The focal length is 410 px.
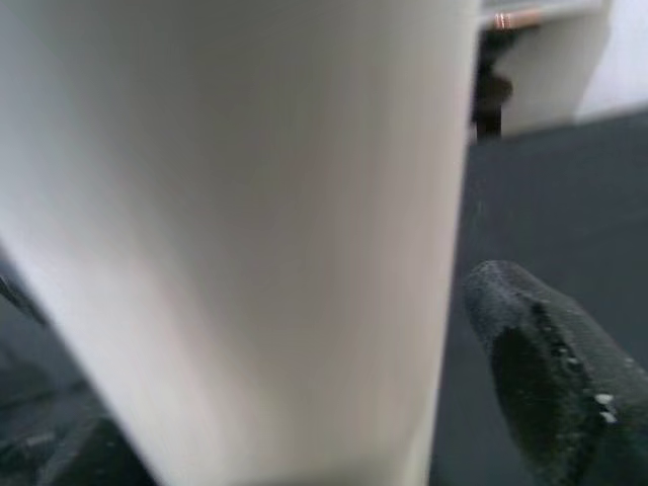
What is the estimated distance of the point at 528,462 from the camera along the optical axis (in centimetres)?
6.6

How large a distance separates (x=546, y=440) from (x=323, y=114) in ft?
0.19

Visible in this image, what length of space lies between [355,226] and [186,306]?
21 millimetres

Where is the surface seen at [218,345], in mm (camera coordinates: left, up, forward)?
(13, -13, 50)

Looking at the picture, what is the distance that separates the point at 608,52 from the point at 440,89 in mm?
784

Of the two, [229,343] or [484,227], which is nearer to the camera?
[229,343]

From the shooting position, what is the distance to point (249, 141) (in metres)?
0.04

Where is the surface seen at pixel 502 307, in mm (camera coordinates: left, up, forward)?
(-33, -13, 77)

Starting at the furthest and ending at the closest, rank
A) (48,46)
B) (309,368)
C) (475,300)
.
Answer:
(475,300) → (309,368) → (48,46)

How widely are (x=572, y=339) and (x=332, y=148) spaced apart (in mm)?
51

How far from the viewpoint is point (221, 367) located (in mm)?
51

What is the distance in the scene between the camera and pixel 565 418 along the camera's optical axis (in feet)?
0.20

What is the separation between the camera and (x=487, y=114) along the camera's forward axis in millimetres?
732

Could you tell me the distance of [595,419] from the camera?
57 millimetres

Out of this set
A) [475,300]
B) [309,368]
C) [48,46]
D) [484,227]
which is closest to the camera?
[48,46]

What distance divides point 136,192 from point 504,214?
0.38 metres

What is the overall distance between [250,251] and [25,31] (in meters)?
0.03

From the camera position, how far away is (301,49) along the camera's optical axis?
0.119 ft

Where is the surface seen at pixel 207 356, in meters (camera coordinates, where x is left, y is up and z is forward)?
(0.015, -0.014, 0.050)

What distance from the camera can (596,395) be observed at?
0.06 metres

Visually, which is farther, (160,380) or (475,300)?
(475,300)

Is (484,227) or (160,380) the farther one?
(484,227)

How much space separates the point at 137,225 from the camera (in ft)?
0.13
